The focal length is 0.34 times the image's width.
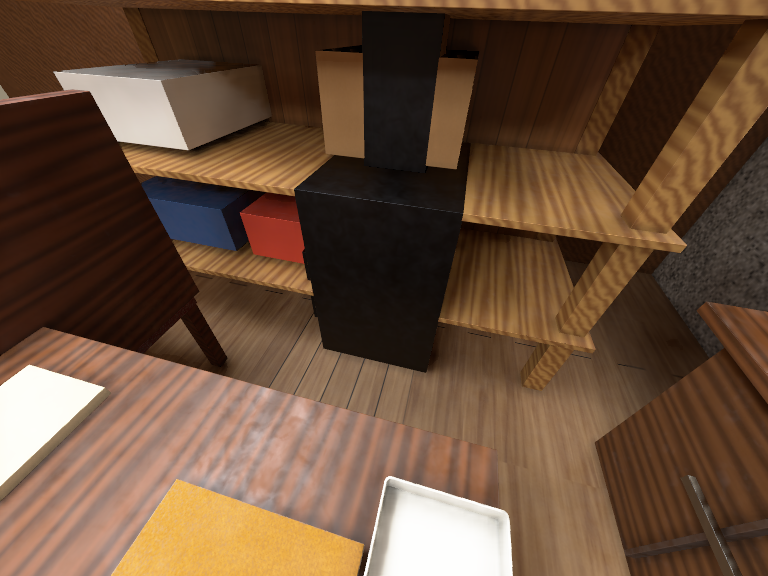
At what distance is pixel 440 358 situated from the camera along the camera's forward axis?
1637 millimetres

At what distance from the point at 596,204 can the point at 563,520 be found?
119.2cm

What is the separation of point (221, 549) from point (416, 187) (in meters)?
1.059

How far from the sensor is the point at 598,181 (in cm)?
116.3

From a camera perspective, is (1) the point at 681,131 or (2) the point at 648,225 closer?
(1) the point at 681,131

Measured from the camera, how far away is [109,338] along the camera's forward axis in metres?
0.917

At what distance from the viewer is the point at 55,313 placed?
0.772 metres

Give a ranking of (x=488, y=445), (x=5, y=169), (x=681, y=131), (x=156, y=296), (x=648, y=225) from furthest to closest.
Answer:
(x=488, y=445) → (x=156, y=296) → (x=648, y=225) → (x=681, y=131) → (x=5, y=169)

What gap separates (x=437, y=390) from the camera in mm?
1492

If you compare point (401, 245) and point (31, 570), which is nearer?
point (31, 570)

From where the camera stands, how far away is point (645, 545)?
931 mm

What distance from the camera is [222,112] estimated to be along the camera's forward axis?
1335 mm

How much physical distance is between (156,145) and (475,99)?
1452 millimetres

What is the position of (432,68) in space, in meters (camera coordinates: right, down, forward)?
(0.159, -0.721, 0.946)

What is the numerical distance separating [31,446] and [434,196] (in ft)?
3.713

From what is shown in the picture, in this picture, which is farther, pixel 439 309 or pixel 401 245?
pixel 439 309

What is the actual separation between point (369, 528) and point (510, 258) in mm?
1462

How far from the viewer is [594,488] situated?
119.0cm

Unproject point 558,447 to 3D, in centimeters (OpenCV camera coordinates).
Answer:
(79.0, 72.2, 130.4)

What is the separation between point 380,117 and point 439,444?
1.083 meters

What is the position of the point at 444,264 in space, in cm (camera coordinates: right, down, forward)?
(22.6, -8.8, 107.4)

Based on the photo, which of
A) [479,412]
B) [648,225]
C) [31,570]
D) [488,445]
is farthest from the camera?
[479,412]

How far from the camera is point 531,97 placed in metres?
1.330
